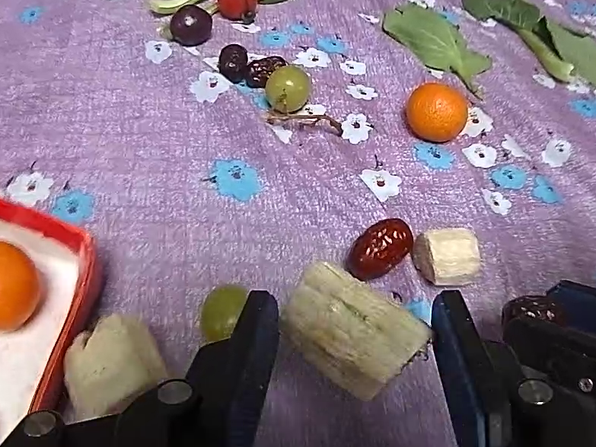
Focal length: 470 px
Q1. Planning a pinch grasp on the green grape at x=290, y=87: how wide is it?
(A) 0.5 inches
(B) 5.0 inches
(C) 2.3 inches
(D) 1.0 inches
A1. (D) 1.0 inches

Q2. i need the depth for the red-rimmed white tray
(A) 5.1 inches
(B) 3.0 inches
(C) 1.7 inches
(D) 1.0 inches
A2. (A) 5.1 inches

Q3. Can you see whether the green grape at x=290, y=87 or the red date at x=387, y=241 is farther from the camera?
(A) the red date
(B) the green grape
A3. (B) the green grape

